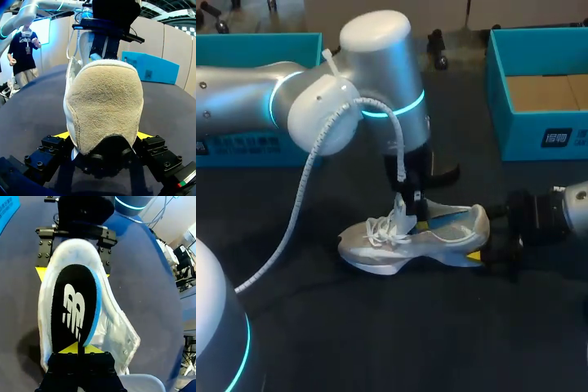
From this vantage point, how far off is the insole at 73,306, in mm?
Answer:
102mm.
From this vantage point, how far off is the surface at 155,245, in mm?
Answer:
378mm.
From this vantage point, how far off is the surface at 104,233, in mm?
Answer:
143mm.
From this vantage point, how far off is the surface at 136,372, in mm?
Answer:
185mm.
From this vantage point, how far off is the surface at 144,364, in mm?
Answer:
197mm.
From this vantage point, how far off is the surface at 166,275, in mm?
Answer:
327mm.
Depth to the surface at 29,235, please. Give it in mm.
Answer:
204mm.
How far from the insole at 73,306 is the surface at 29,235, in mm?
Answer:
259mm.
